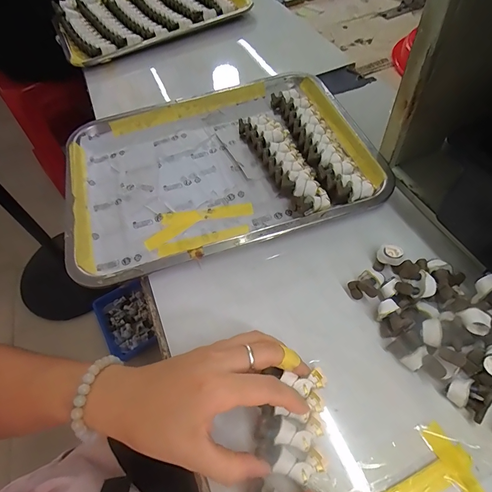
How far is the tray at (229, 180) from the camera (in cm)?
39.7
